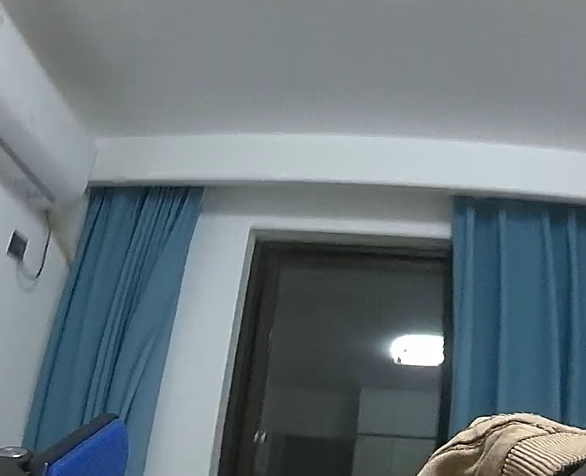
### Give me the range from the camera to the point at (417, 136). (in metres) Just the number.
1.938

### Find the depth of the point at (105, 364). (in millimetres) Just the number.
1873

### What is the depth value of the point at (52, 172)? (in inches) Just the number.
68.3

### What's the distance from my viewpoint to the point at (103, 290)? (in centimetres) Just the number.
201.5

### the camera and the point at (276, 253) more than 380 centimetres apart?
No

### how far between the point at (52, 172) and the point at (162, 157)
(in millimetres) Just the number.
471

